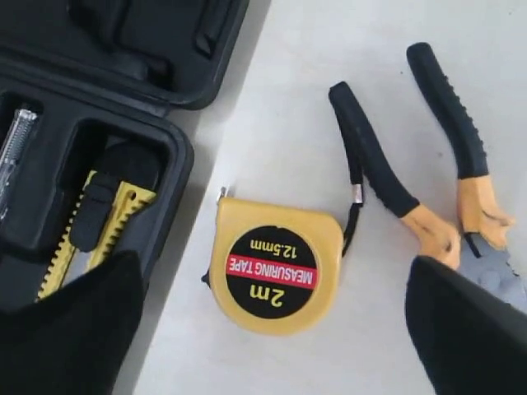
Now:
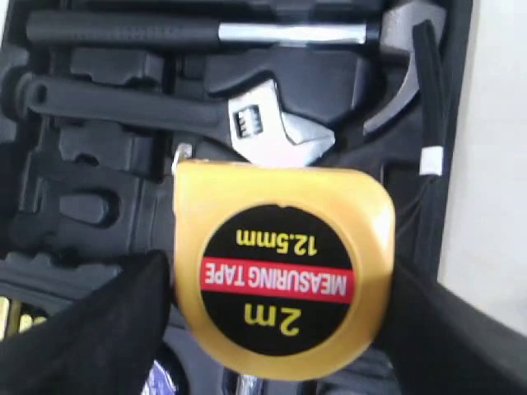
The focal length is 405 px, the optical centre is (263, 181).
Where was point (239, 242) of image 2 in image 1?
moved
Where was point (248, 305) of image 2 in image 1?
moved
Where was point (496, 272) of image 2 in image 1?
[291, 56]
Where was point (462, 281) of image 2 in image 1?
[261, 60]
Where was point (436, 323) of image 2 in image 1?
on the gripper
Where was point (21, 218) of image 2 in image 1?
out of view
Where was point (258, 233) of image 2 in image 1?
moved
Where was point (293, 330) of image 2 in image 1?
moved
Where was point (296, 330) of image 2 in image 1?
moved
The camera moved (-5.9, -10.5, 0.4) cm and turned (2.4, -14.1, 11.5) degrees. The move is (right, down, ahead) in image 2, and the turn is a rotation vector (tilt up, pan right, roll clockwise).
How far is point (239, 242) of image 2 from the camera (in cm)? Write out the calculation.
Match in image 1: it moved, so can't triangulate
Depth: about 10.6 cm
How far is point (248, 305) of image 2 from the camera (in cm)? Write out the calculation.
Match in image 1: it moved, so can't triangulate
Depth: about 10.8 cm
